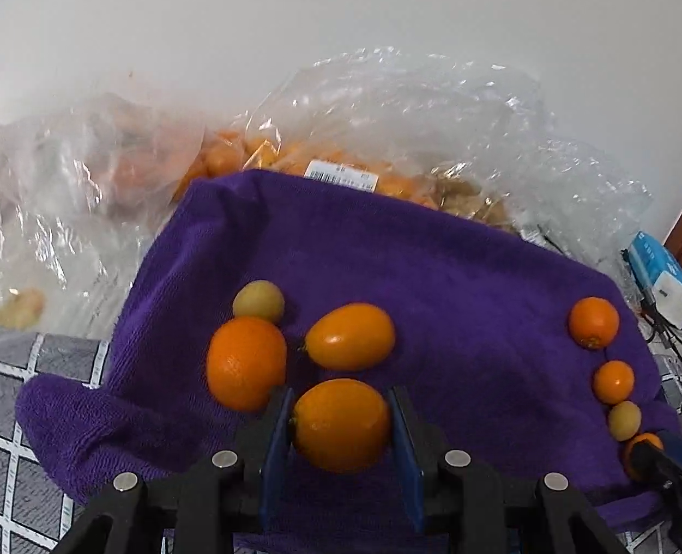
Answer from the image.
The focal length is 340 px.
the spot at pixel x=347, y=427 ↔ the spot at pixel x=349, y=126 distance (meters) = 0.25
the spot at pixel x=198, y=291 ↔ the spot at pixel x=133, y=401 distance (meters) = 0.07
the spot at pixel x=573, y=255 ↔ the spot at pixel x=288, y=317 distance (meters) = 0.27
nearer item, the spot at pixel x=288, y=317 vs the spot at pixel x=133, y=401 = spot at pixel x=133, y=401
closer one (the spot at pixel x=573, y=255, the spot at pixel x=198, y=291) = spot at pixel x=198, y=291
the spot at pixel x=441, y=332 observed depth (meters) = 0.19
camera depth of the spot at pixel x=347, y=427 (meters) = 0.09
